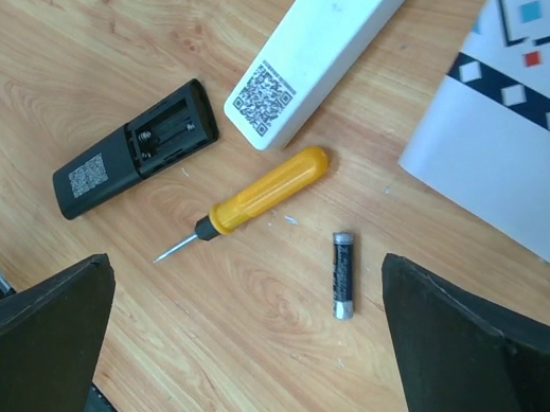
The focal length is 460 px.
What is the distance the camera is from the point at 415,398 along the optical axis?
123 mm

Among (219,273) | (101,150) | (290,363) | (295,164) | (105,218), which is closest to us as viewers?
(295,164)

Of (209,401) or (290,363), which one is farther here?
(209,401)

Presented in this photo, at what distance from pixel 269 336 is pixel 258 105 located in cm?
12.9

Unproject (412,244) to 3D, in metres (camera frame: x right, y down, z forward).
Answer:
(0.063, 0.018, 0.213)

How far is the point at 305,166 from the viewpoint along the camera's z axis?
0.731 ft

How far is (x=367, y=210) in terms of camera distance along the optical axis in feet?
0.732

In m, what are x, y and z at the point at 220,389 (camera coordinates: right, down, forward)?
(-0.034, 0.115, 0.282)

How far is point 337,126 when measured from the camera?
227mm

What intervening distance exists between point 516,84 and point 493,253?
0.225 ft

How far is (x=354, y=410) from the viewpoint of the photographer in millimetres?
235

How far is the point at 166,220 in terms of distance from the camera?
294 mm

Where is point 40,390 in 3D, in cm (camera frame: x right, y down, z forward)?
(-5.2, 4.1, 9.6)

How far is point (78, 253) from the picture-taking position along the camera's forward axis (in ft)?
1.140

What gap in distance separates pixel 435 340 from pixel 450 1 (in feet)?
0.493

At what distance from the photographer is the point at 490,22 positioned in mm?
180

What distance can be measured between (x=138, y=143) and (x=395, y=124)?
159 millimetres

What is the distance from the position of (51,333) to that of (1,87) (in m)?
0.367

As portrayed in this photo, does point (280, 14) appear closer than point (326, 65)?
No

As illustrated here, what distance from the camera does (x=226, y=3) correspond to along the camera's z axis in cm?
25.5

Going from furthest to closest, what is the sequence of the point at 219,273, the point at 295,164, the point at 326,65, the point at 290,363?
the point at 219,273 > the point at 290,363 > the point at 295,164 > the point at 326,65

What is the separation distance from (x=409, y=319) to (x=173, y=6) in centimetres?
23.5

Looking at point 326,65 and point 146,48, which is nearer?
point 326,65
